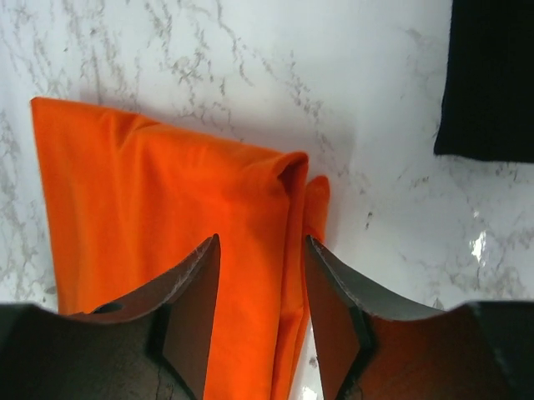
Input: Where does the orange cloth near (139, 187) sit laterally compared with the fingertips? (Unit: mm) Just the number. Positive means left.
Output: +74
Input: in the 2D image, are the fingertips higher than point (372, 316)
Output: yes
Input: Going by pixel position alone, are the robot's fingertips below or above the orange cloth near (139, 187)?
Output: below
